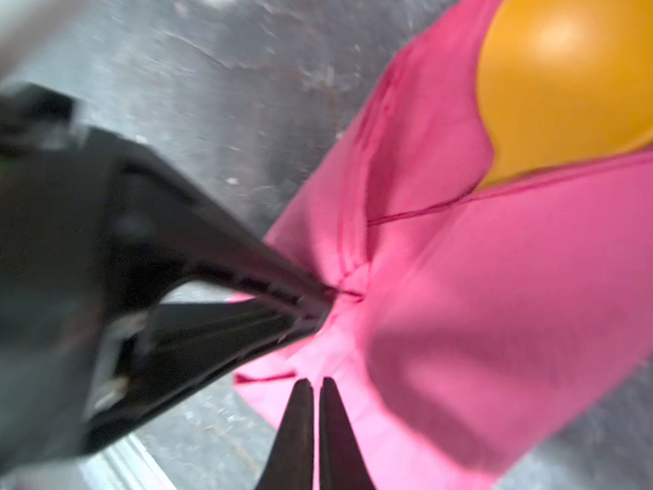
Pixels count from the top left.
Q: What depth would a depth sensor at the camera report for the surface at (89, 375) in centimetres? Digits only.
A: 6.3
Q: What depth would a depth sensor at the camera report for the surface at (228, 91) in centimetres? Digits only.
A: 12.8
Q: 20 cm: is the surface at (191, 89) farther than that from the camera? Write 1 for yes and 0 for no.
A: 0
